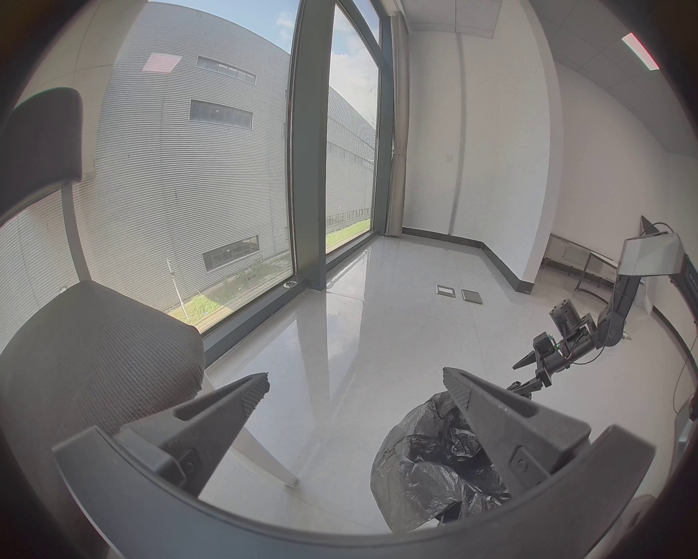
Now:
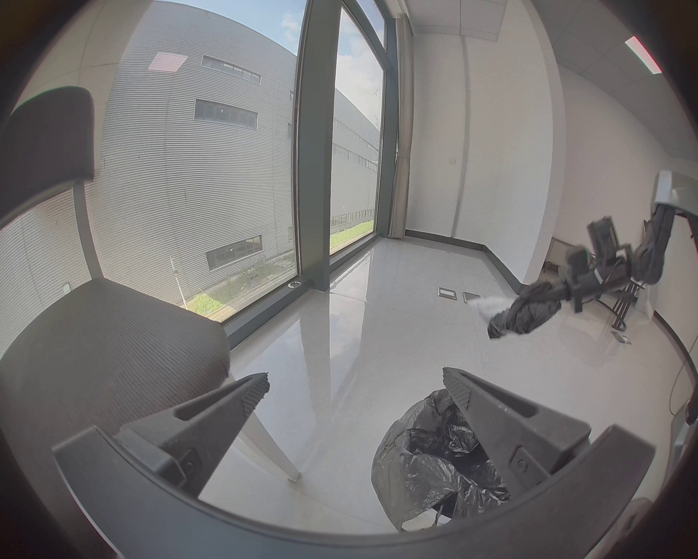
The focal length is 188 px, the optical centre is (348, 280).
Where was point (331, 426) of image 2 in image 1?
[329, 428]
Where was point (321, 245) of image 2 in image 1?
[316, 244]
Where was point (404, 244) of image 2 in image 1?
[401, 241]
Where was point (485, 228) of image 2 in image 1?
[483, 225]
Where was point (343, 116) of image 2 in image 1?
[338, 115]
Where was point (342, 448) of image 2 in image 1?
[341, 450]
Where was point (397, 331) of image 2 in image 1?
[396, 330]
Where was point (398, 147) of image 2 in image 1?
[394, 145]
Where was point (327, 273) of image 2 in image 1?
[323, 273]
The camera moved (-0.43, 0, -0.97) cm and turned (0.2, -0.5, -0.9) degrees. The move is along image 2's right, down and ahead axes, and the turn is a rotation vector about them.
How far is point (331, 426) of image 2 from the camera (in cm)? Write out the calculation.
In image 1: (329, 428)
Lens distortion: too large to triangulate
Estimated depth ≈ 41.4 cm
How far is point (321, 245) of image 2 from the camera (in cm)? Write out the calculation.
In image 1: (316, 244)
Lens distortion: small
With the camera's turn undone = (316, 244) rotated by (-0.2, 0.5, 0.9) degrees = (318, 244)
Parallax in x = 318 − 321 = -3 px, too small to triangulate
Estimated depth ≈ 91.1 cm
